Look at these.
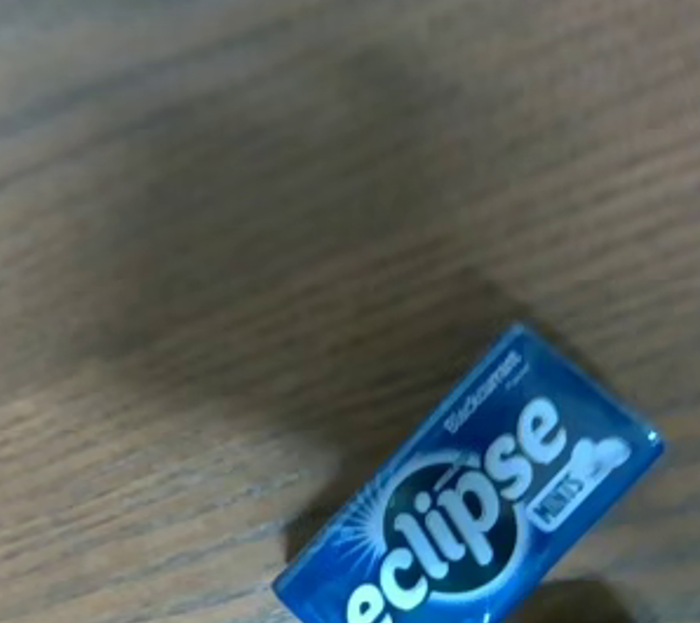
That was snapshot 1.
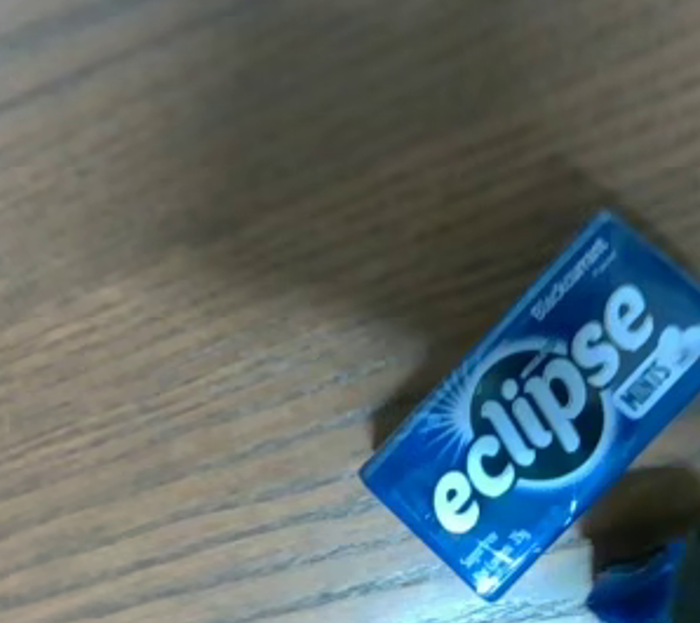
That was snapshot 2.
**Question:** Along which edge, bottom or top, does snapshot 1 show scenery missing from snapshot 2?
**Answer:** top

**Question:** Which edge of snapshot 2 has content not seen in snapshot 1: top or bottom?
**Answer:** bottom

